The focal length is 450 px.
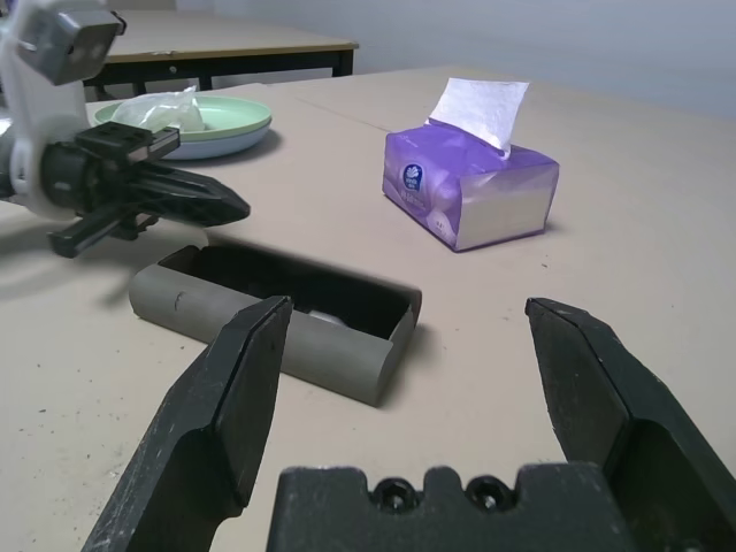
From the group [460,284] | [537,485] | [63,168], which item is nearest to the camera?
[537,485]

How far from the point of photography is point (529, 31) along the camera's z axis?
4.238 ft

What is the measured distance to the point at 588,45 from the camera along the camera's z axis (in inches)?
46.61

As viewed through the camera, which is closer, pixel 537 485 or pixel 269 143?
pixel 537 485

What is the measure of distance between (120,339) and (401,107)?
63.6 centimetres

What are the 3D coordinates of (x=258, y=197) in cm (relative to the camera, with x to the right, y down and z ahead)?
(-9.5, -6.8, 40.8)

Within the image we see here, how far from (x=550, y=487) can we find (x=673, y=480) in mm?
26

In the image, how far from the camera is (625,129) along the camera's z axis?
0.74m

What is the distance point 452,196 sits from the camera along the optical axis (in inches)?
13.08

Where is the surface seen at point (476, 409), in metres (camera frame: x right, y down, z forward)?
(0.055, 0.066, 0.218)

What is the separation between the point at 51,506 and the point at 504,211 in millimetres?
323

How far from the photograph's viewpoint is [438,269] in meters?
0.33

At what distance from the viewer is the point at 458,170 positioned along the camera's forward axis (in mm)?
341

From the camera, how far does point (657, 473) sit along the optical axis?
74 millimetres

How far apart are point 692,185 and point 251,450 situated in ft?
2.00

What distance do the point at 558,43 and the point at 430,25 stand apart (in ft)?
1.56

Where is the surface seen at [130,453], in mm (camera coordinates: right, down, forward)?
(-95, 74, 183)

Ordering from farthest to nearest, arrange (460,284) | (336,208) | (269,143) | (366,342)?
1. (269,143)
2. (336,208)
3. (460,284)
4. (366,342)

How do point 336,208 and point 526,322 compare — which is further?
point 336,208

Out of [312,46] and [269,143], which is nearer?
[269,143]

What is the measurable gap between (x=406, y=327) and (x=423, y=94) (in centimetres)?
72.7

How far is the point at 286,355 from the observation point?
22.5cm

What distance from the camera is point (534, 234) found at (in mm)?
387
